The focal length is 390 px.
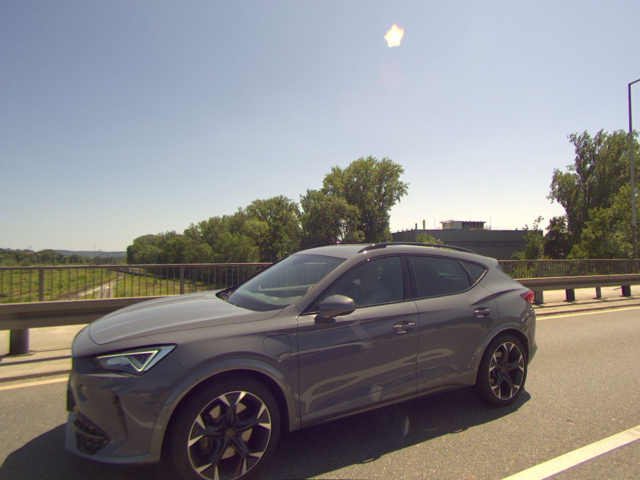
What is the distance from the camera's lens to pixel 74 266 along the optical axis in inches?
299

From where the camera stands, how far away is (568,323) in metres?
7.73

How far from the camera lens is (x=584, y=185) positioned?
250ft

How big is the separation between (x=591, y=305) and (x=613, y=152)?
83.8 metres

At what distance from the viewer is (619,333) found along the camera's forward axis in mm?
6853

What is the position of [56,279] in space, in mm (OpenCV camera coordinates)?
(-4901, 695, 7424)

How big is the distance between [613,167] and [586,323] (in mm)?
83135

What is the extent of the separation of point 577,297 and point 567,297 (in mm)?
558

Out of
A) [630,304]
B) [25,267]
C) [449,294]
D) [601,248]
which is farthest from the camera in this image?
[601,248]

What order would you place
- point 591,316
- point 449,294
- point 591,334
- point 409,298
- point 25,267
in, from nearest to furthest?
1. point 449,294
2. point 409,298
3. point 591,334
4. point 25,267
5. point 591,316

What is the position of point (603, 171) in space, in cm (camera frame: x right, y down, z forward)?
(5420, -1256, 7431)

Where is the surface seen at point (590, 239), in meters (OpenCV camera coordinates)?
(37.67, -0.10, 54.06)

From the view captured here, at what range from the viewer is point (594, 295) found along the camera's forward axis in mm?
11168

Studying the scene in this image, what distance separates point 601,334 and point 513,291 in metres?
4.04

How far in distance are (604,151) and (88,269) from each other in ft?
295

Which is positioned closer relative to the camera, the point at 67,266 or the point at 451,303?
the point at 451,303

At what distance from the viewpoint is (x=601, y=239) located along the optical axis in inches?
2083

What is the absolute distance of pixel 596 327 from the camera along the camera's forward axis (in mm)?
7254

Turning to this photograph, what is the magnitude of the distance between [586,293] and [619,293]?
35.7 inches

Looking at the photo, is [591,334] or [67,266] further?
[67,266]

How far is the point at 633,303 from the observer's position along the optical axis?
1035 cm

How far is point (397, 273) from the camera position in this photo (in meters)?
3.65

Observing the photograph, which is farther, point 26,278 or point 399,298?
point 26,278
